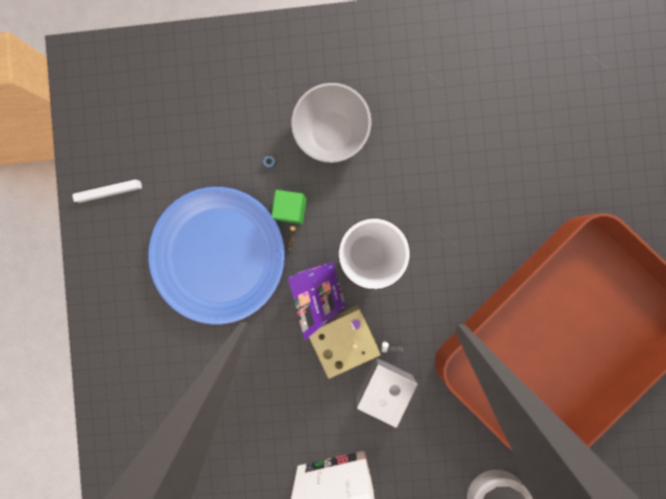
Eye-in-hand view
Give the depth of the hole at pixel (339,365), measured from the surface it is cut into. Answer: 2.1 centimetres
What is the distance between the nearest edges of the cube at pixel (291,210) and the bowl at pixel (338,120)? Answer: 5.4 centimetres
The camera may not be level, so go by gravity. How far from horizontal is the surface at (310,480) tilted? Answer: 90 deg
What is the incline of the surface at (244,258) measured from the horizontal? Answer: 0 deg
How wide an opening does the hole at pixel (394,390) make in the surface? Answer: 1.7 centimetres
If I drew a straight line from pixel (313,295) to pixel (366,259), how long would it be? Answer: 11.9 centimetres
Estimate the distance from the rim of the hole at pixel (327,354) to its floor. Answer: 1.1 centimetres
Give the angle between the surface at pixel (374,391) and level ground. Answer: 1 deg
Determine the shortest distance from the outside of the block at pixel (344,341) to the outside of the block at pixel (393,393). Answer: 1.3 centimetres
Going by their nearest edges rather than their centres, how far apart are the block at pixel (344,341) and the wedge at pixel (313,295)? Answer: 0.5 centimetres
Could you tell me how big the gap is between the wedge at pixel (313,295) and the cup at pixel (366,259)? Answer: 2.4 centimetres
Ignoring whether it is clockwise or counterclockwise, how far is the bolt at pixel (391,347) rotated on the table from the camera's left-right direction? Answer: 8 deg
